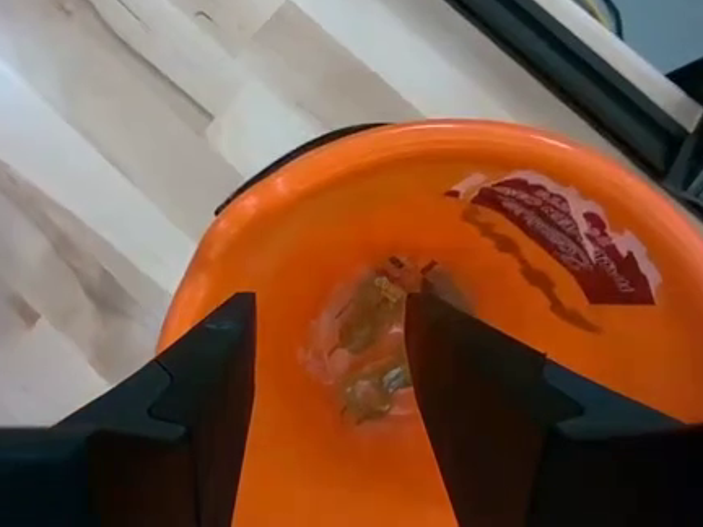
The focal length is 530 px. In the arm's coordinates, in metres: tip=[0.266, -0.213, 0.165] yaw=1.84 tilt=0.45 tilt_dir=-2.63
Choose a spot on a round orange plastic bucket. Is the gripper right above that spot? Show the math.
Round orange plastic bucket: at (576, 261)
Spot straight below the gripper: (351, 292)
Gap right in the image ≈ 0.077 m
Gap up in the image ≈ 0.014 m
Image right, in the arm's axes = (cos(yaw), sin(yaw)) = (cos(1.84), sin(1.84)) = (-0.266, 0.964)
Image up, in the arm's axes = (-sin(yaw), cos(yaw)) = (-0.964, -0.266)
Move = gap right × image right + gap up × image up = 0.077 × (-0.266, 0.964) + 0.014 × (-0.964, -0.266) = (-0.034, 0.071) m
New position = tip + move = (0.266, -0.213) + (-0.034, 0.071) = (0.232, -0.142) m
Length of the move = √((-0.034)² + 0.071²) = 0.079 m
Lined up (within 0.02 m)? 0.079 ≥ 0.02, so no
